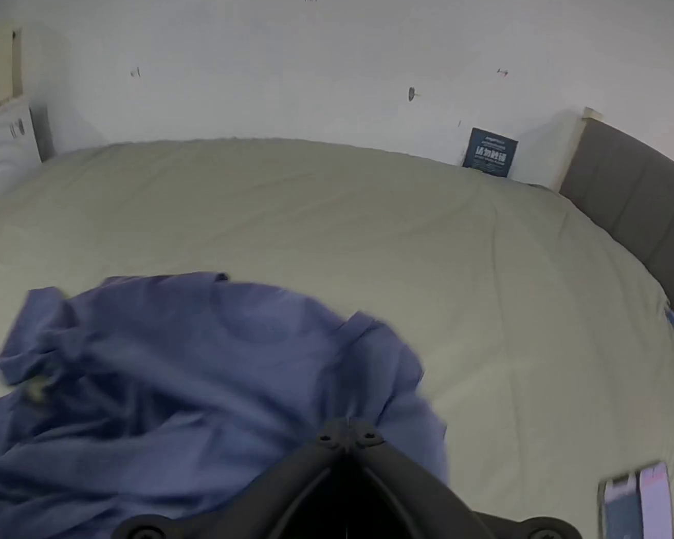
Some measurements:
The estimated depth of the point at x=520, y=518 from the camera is 14.9 cm.
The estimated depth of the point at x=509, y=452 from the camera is 19.7 cm.
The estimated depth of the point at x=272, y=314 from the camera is 25.7 cm.
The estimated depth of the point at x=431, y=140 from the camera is 88.8 cm.
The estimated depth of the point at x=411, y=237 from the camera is 43.5 cm.
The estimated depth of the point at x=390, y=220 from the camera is 46.6 cm.
